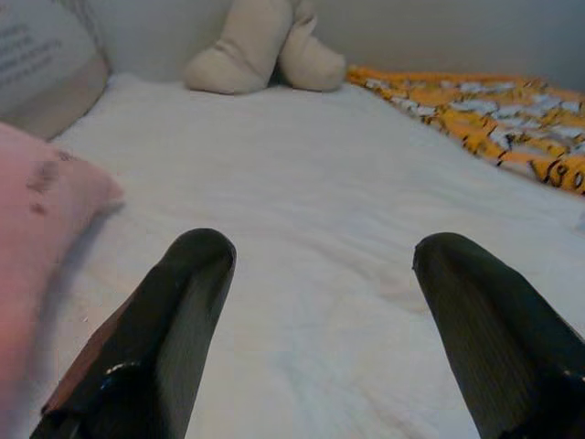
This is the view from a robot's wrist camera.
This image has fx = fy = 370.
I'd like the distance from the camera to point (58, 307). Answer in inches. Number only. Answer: 12.9
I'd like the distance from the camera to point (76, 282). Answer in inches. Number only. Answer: 14.1
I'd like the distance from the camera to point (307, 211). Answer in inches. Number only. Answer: 20.3
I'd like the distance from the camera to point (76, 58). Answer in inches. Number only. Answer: 33.0
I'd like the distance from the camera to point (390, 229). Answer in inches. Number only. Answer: 19.4
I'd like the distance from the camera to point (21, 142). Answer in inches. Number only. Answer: 13.7
